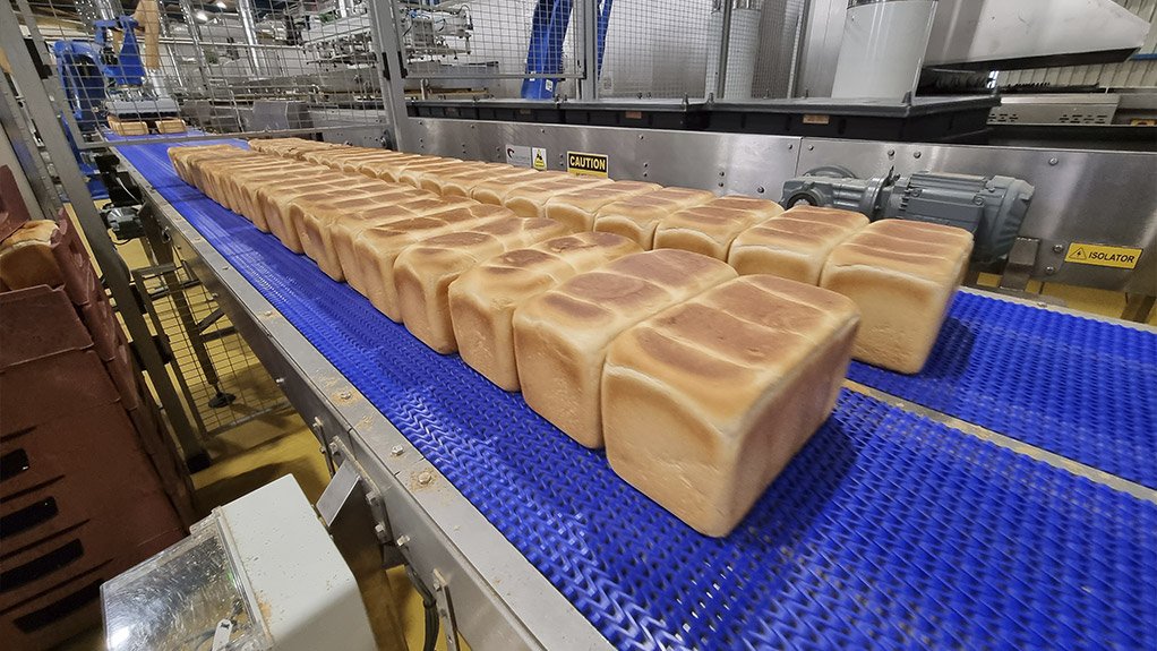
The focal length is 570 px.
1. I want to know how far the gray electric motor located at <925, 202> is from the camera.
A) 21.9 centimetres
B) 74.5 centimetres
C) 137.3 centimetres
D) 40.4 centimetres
B
